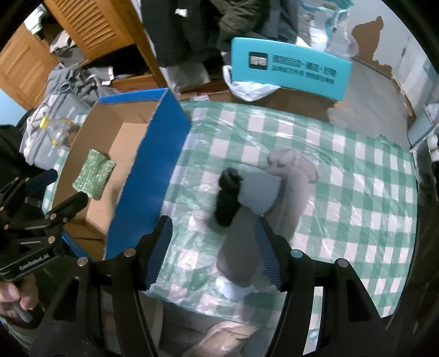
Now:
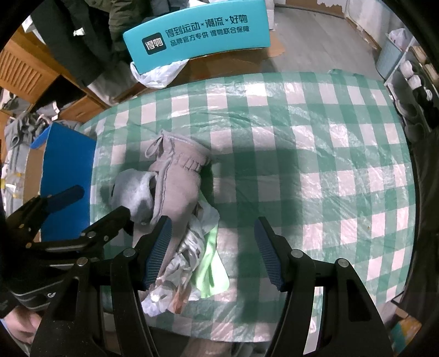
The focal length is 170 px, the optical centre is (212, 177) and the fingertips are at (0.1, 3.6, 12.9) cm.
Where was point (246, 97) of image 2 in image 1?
[332, 142]
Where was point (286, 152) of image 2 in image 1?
[347, 190]
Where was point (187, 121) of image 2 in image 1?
[289, 144]
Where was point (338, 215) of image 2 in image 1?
[367, 241]
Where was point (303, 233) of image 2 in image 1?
[346, 248]
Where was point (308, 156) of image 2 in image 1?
[359, 196]
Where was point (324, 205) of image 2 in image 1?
[361, 232]
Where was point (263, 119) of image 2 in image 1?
[339, 163]
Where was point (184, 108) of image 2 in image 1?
[288, 133]
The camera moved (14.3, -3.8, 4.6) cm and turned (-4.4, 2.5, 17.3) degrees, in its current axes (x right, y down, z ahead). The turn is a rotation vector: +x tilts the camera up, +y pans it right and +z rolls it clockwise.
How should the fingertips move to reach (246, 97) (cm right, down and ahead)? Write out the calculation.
Match in image 1: (332, 142)
Lens distortion: too large to triangulate
Estimated depth ≈ 22.7 cm
Right of the camera ≈ 5.0 cm
Down from the camera ≈ -11.8 cm
Offset = (right, down, depth) - fingertips = (5.0, -11.8, 22.7) - (0.1, 3.6, 12.9) = (4.9, -15.4, 9.8) cm
Between the fingers? no
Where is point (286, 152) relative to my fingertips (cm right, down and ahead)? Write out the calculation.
Match in image 1: (347, 190)
Lens distortion: too large to triangulate
Estimated depth ≈ 21.4 cm
Right of the camera ≈ 10.0 cm
Down from the camera ≈ -3.4 cm
Offset = (right, down, depth) - fingertips = (10.0, -3.4, 21.4) - (0.1, 3.6, 12.9) = (9.9, -7.0, 8.5) cm
Between the fingers? no
